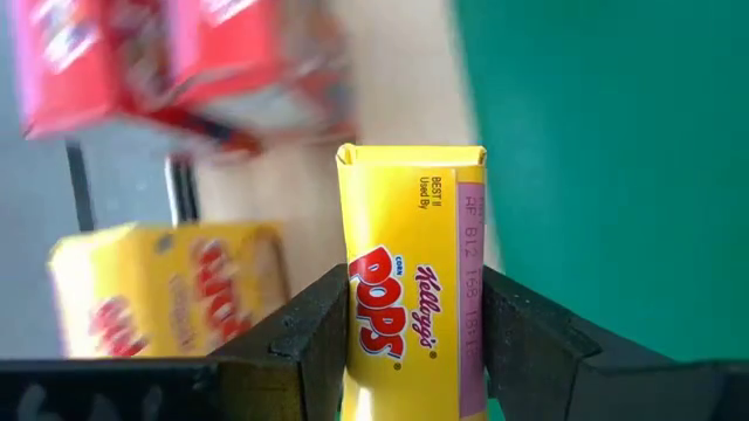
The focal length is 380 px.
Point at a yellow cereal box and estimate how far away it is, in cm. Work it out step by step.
Position in the image: (412, 281)
Edge pixels: (350, 282), (481, 282)
Apparent span = 481 - 350 = 131 px
Physical span ≈ 3.1 cm
Distance from the camera = focal length · physical span / apparent span = 380 · 3.1 / 131 = 9.0 cm
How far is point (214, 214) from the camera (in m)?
0.269
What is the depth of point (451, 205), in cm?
8.6
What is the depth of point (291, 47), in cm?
14.2
